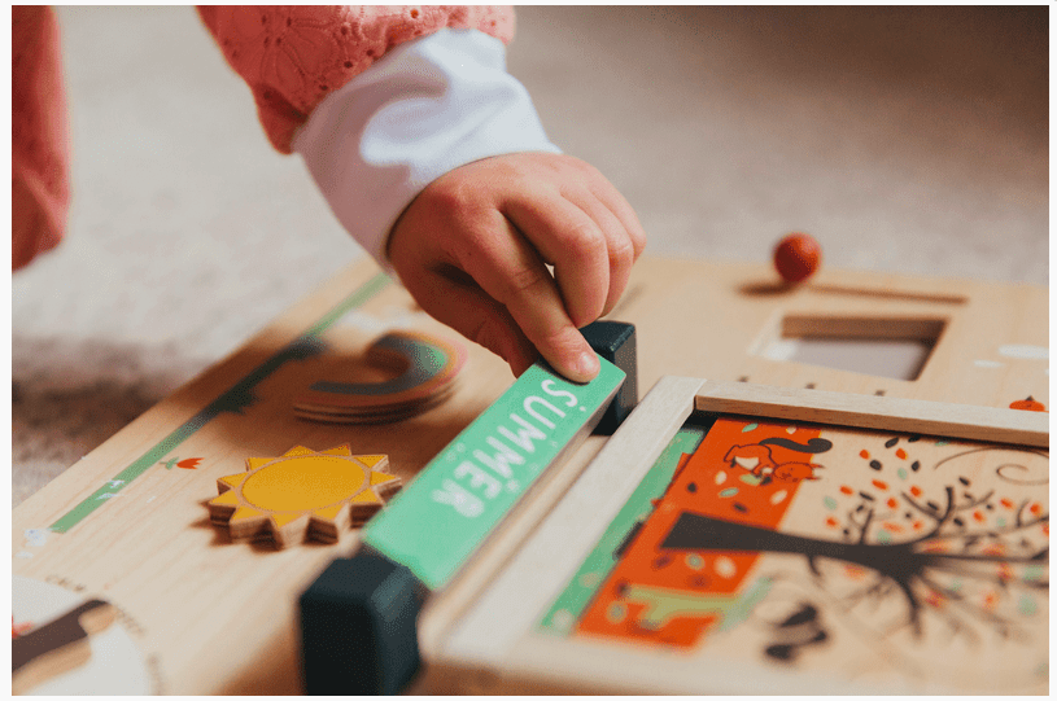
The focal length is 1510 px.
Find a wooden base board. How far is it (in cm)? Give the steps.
Pixel: (261, 382)
Endpoints: (12, 561), (1039, 289)
Size in the image = sqrt((1039 - 12)**2 + (561 - 289)**2) = 1062 px
Actual size ~ 30.8 cm
Distance = focal length * actual size / size in the image = 1510 * 30.8 / 1062 = 43.8 cm
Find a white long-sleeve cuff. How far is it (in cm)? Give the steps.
Pixel: (415, 127)
Endpoints: (319, 187), (506, 73)
Size in the image = sqrt((506 - 319)**2 + (187 - 73)**2) = 219 px
Actual size ~ 6.4 cm
Distance = focal length * actual size / size in the image = 1510 * 6.4 / 219 = 44.1 cm
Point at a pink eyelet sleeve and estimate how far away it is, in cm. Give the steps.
Pixel: (38, 135)
Endpoints: (35, 8), (38, 254)
Size in the image = sqrt((38 - 35)**2 + (254 - 8)**2) = 246 px
Actual size ~ 9.2 cm
Distance = focal length * actual size / size in the image = 1510 * 9.2 / 246 = 56.5 cm
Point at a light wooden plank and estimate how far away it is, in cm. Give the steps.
Pixel: (878, 413)
Endpoints: (699, 395), (1047, 432)
Size in the image = sqrt((1047 - 699)**2 + (432 - 395)**2) = 350 px
Actual size ~ 9.2 cm
Distance = focal length * actual size / size in the image = 1510 * 9.2 / 350 = 39.7 cm
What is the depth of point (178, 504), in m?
0.39
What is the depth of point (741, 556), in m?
0.35
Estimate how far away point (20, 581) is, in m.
0.36
